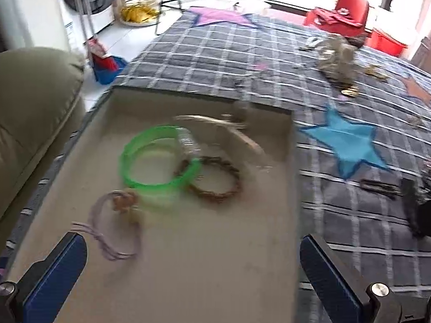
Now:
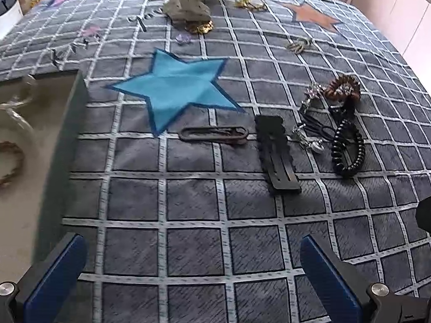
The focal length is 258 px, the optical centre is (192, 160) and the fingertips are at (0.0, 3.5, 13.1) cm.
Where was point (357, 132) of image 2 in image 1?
out of view
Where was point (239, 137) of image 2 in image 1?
[394, 193]
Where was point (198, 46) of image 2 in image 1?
[353, 109]
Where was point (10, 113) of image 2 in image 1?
[236, 133]
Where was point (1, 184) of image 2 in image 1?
[219, 198]
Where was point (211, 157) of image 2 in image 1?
[379, 204]
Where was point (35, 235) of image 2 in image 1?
[298, 254]
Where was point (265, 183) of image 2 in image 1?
[409, 228]
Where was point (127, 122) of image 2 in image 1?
[323, 166]
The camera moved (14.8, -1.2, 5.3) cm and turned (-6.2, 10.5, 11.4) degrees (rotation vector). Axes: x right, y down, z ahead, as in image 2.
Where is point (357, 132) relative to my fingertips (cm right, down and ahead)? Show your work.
Match in image 1: out of view, so can't triangulate
Depth ~ 22.2 cm
Right of the camera ~ 16.7 cm
Down from the camera ~ -2.9 cm
Offset = (right, down, depth) - fingertips = (16.7, -2.9, 22.2) - (0.0, 3.5, 13.1) = (16.7, -6.4, 9.1) cm
Is that point where the fingertips would close? no
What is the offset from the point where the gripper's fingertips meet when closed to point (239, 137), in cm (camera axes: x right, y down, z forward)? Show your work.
Match in image 1: (394, 193)
Lens distortion: too large to triangulate
Depth ~ 20.9 cm
Right of the camera = (x - centre x) * depth / focal length = (239 - 192) * 20.9 / 258 = 3.8 cm
Down from the camera = (y - centre y) * depth / focal length = (137 - 160) * 20.9 / 258 = -1.9 cm
Offset = (right, down, depth) - fingertips = (3.8, -1.9, 20.9) - (0.0, 3.5, 13.1) = (3.8, -5.4, 7.8) cm
Is that point where the fingertips would close? no
